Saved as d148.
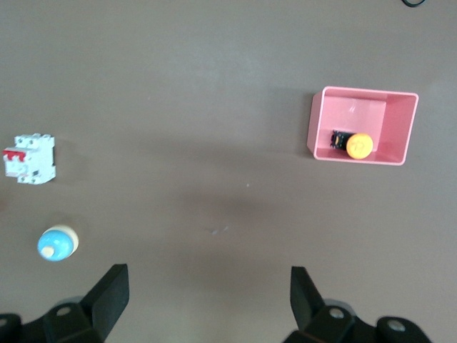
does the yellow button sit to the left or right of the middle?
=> right
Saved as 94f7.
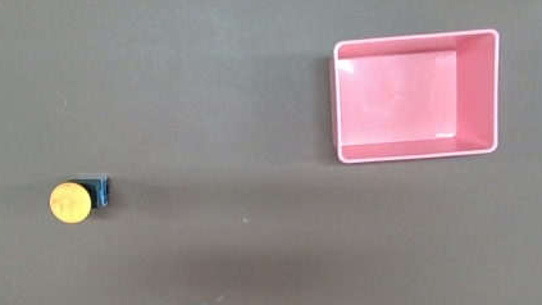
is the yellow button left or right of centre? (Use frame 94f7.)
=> left
